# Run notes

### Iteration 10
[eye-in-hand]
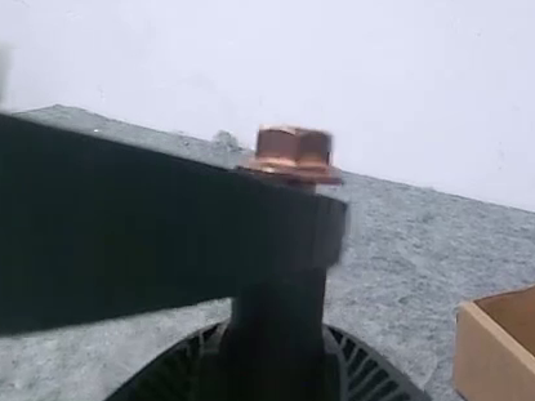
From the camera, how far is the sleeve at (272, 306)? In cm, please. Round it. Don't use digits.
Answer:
Eleven centimetres.
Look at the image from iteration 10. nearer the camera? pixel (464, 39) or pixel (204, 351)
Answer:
Pixel (204, 351).
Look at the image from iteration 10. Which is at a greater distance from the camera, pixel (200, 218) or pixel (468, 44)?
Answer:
Pixel (468, 44).

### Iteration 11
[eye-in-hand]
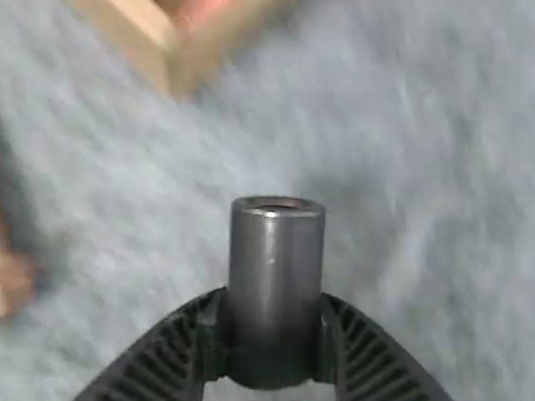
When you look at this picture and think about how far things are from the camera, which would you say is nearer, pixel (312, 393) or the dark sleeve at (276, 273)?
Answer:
The dark sleeve at (276, 273).
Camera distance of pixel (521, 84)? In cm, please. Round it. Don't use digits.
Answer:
Seventeen centimetres.
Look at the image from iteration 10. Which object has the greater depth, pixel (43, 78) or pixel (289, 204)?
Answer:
Pixel (43, 78).
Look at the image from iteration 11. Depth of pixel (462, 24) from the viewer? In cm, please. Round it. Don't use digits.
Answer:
Seventeen centimetres.
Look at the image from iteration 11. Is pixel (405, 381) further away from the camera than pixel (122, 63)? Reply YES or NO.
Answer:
NO.
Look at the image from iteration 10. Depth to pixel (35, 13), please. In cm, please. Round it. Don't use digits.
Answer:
Sixty-one centimetres.
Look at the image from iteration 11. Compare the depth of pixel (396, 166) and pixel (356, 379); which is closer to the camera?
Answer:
Pixel (356, 379).
